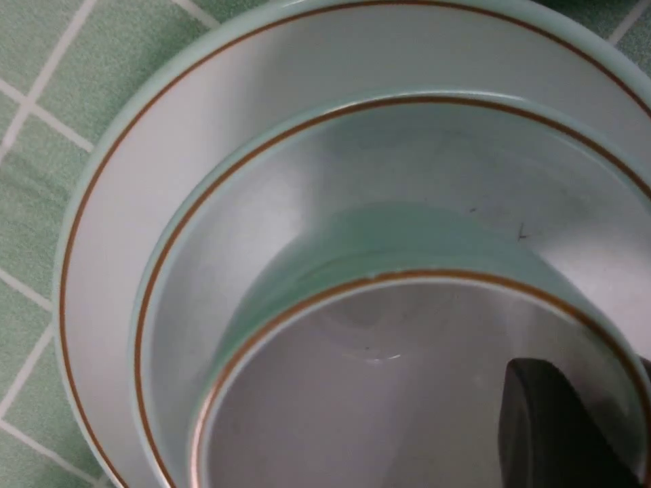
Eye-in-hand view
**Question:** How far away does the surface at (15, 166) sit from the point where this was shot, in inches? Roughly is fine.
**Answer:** Around 7 inches.

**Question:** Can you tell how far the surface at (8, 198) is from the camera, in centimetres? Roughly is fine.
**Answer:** Looks like 17 centimetres.

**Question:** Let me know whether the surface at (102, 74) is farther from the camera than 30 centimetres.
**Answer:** No.

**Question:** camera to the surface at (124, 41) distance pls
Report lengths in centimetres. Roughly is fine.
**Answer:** I'd say 16 centimetres.

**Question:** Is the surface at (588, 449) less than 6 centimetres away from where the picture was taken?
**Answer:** No.

